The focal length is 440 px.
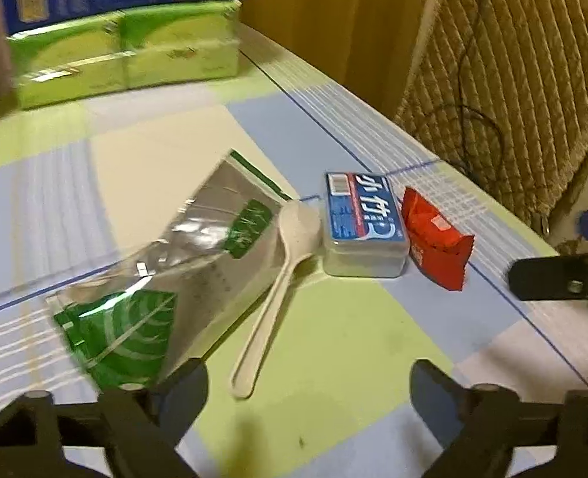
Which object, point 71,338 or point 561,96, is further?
point 561,96

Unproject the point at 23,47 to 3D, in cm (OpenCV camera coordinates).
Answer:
(-29.1, -20.8, 36.9)

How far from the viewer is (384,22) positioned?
868 millimetres

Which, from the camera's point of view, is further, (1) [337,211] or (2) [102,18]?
(2) [102,18]

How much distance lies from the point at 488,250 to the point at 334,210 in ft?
0.440

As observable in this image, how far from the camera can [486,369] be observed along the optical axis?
0.797ft

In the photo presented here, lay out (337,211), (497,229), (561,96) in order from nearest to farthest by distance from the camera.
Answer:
(337,211), (497,229), (561,96)

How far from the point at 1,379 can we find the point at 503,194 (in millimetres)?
835

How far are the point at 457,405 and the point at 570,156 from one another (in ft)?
2.369

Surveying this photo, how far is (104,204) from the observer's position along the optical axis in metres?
0.322

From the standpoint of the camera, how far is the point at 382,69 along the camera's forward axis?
0.959 m

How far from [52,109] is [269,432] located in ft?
1.383

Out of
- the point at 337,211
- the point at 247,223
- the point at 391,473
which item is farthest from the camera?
the point at 337,211

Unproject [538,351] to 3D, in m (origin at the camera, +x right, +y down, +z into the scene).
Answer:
(0.164, 0.074, 0.254)

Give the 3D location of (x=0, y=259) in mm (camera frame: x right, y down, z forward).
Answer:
(-217, 13, 270)

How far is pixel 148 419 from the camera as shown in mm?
81

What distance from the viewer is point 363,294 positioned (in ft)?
0.925

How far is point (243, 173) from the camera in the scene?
30.6cm

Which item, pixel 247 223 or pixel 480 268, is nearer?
pixel 247 223

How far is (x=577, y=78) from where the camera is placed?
23.22 inches

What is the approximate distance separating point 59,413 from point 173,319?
138 millimetres

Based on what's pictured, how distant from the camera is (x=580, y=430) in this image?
65 millimetres

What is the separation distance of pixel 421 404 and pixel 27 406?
10.8cm
